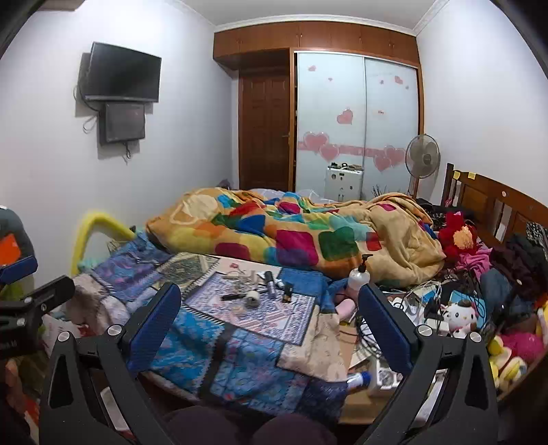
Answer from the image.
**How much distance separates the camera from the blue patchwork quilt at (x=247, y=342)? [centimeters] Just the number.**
41.3

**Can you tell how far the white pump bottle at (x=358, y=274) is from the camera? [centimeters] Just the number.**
60.5

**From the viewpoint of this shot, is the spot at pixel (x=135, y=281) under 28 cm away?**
no

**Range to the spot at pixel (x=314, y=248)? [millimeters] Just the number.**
731

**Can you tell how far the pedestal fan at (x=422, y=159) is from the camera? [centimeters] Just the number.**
145.2

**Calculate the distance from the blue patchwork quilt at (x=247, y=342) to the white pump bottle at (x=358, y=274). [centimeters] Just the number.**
39.5

